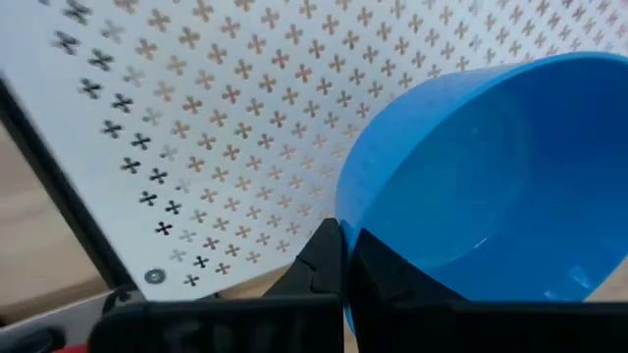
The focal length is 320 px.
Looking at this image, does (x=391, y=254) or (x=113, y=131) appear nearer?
(x=391, y=254)

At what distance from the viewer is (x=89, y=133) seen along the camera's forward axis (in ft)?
0.400

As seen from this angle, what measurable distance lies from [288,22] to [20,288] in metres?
0.312

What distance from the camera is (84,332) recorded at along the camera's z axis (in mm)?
275

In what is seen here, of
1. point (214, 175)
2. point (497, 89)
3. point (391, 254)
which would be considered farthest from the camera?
point (214, 175)

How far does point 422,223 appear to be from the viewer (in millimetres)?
148

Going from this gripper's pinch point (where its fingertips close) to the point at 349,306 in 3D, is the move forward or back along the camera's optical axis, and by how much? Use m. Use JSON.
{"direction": "back", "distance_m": 0.020}

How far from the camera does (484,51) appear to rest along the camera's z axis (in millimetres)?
159

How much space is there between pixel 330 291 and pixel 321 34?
110 millimetres

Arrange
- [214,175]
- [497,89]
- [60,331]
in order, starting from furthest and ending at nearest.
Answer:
[60,331], [214,175], [497,89]

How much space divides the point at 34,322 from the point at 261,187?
0.261 m

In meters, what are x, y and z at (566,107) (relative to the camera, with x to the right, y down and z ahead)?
(0.094, -0.027, 0.119)

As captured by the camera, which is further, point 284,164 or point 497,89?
point 284,164

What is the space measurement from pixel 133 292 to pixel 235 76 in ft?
0.762

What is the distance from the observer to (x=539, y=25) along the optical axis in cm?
16.3

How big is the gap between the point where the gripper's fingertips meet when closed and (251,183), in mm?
59

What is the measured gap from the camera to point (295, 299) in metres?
0.038

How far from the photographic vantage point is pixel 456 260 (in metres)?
0.156

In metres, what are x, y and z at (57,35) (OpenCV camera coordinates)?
(-0.089, -0.049, 0.108)

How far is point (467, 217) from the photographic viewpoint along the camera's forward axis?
0.153m

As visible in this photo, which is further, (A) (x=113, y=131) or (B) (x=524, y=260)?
(B) (x=524, y=260)

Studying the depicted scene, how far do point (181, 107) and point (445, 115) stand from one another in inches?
3.98

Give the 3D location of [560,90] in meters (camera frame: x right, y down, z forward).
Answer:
(0.088, -0.032, 0.113)

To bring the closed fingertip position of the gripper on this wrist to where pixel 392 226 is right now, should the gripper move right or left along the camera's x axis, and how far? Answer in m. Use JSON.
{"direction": "right", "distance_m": 0.024}

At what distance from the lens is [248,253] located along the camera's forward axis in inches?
6.41

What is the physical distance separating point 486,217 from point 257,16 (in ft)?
0.452

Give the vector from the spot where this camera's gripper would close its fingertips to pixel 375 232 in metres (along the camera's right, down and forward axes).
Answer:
(0.015, 0.004, 0.029)
